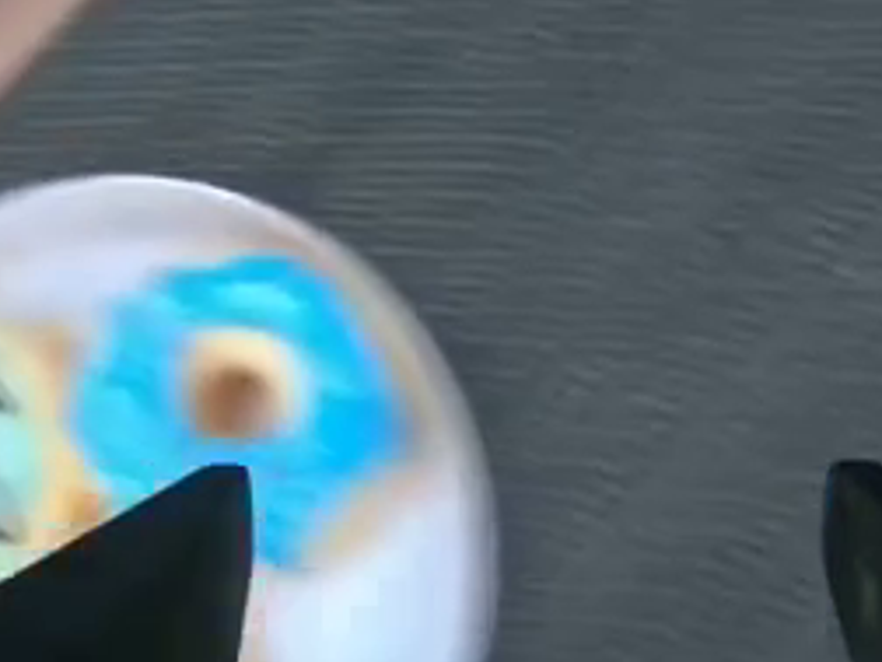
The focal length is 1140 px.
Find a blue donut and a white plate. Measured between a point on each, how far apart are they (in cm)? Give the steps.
Blue donut: at (267, 295), depth ≈ 28.9 cm
White plate: at (376, 625), depth ≈ 28.3 cm
Gap in the image plane ≈ 8.7 cm
Depth gap = 28.9 − 28.3 = 0.6 cm
Total distance = √(gap in the image plane² + depth gap²) = √(8.7² + 0.6²) = 8.7 cm
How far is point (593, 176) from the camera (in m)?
0.297
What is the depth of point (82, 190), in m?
0.300
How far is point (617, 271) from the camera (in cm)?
29.1
